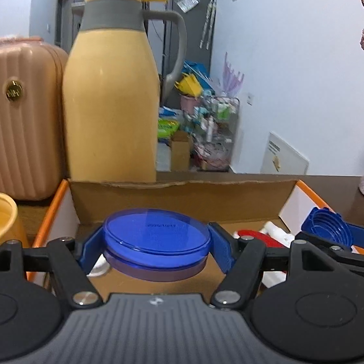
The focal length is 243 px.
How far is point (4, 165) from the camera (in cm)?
29.8
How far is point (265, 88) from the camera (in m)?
1.40
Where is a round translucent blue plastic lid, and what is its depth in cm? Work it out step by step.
Pixel: (157, 237)
Endpoints: (103, 239), (209, 252)
Size in the image = √((209 - 103)² + (252 - 239)²) = 107 px
Actual size ≈ 5.7 cm
Depth = focal length × actual size / size in the image = 243 × 5.7 / 107 = 12.9 cm
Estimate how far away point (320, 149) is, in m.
0.90
